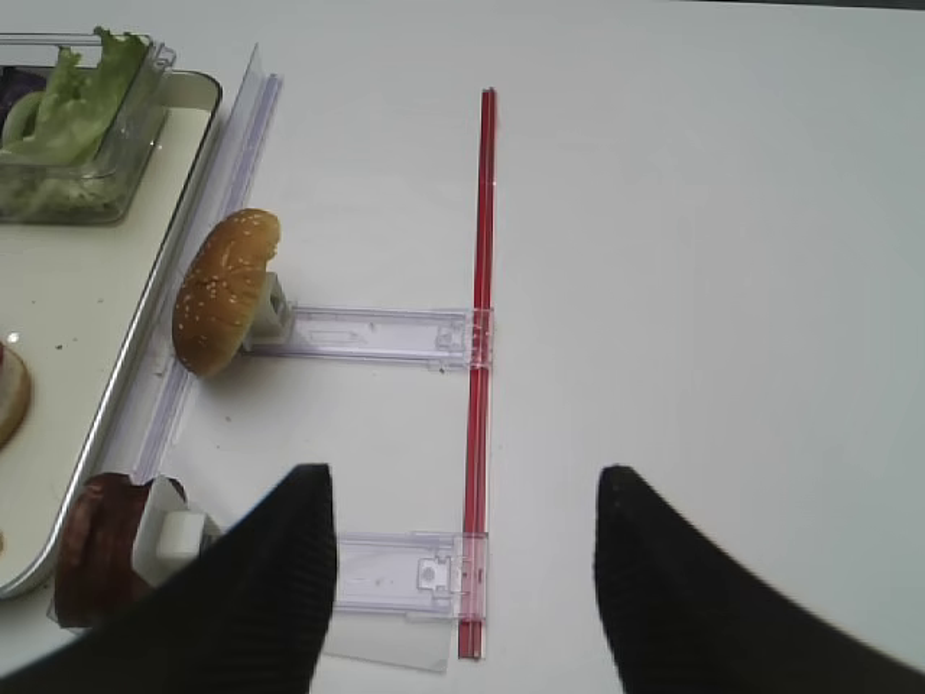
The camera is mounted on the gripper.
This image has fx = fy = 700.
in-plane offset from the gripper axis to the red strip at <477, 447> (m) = right by 0.01, down by 0.12
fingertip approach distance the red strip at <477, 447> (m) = 0.22
